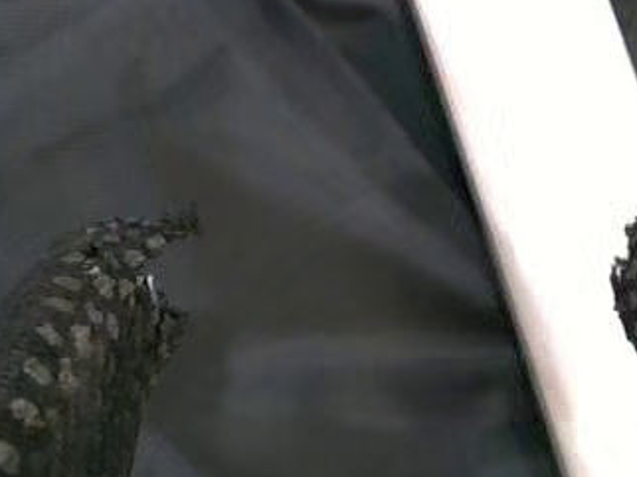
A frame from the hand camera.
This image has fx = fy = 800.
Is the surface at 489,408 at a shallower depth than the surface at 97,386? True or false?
false
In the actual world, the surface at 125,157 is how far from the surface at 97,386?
9.8 cm
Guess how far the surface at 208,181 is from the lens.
16.6 cm
